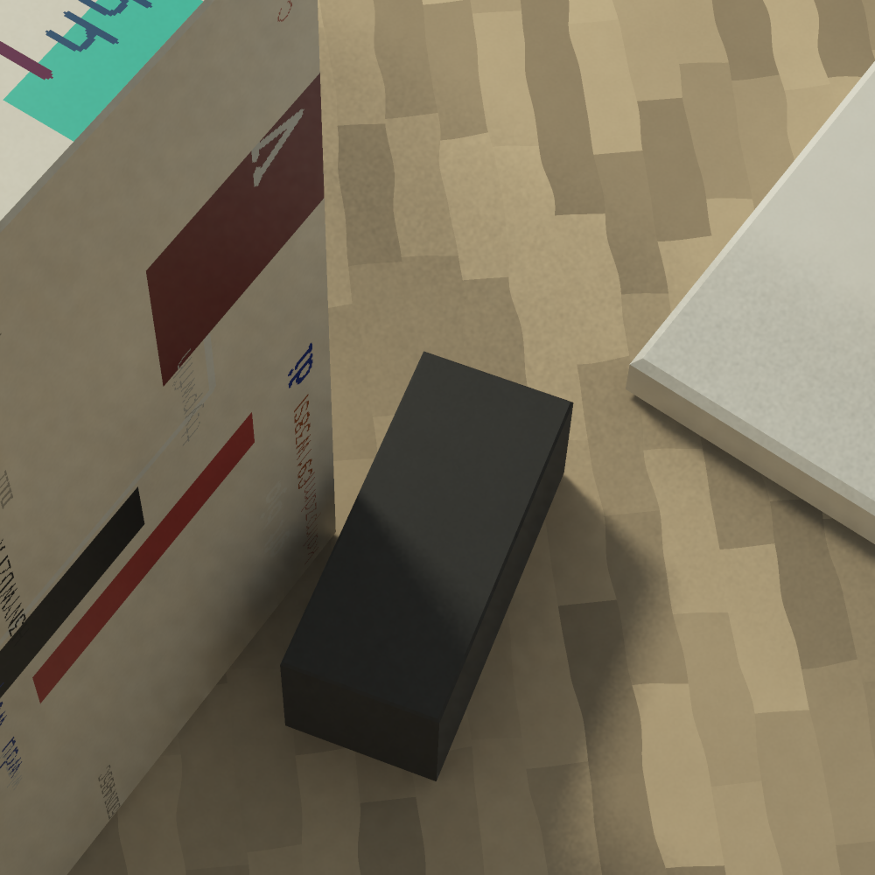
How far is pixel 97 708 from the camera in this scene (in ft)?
1.563

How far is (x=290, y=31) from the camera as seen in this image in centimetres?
39.0

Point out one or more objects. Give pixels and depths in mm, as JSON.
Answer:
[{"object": "block", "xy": [426, 566], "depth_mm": 514}]

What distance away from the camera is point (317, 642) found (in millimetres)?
505

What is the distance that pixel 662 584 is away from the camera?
1.801 feet

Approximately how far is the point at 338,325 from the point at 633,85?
100mm

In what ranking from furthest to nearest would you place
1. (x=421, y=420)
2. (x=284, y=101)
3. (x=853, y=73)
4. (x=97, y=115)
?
(x=853, y=73), (x=421, y=420), (x=284, y=101), (x=97, y=115)

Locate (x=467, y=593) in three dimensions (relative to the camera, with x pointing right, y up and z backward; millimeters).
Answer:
(6, -32, -511)

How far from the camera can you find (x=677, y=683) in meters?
0.538

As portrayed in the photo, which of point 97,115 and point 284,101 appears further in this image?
point 284,101

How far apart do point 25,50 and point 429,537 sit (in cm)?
18.7

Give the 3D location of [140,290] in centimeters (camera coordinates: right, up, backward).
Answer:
(-4.6, 2.3, -39.2)

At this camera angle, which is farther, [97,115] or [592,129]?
[592,129]

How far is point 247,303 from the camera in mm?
434

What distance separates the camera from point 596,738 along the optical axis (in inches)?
20.91

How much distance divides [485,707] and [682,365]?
3.52 inches

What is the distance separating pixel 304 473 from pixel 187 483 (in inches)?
2.35

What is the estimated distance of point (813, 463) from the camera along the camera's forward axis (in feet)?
1.796
